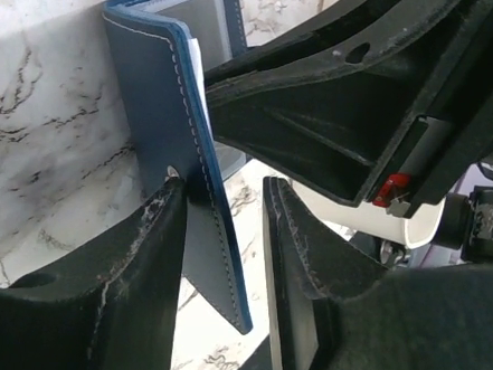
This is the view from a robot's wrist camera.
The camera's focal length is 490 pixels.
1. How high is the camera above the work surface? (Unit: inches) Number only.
5.9
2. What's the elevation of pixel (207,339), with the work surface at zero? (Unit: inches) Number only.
0.0
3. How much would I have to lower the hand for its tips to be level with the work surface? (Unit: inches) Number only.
2.6
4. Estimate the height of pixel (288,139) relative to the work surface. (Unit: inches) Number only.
2.3
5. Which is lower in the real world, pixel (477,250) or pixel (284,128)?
pixel (284,128)
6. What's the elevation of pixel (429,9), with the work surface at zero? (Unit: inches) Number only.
4.4
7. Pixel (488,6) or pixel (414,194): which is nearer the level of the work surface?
pixel (414,194)
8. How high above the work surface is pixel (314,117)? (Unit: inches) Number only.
2.7
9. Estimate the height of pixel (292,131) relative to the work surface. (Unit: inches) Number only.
2.4
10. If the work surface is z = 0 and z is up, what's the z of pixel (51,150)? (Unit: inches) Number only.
0.0
